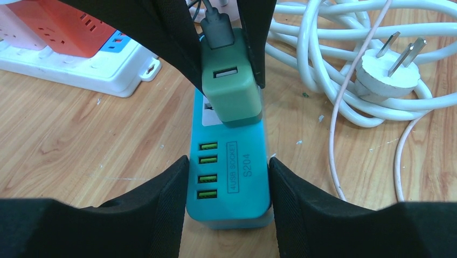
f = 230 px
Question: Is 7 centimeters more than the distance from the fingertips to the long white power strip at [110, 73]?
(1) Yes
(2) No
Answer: (2)

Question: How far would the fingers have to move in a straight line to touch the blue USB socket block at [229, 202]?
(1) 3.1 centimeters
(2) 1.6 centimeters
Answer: (1)

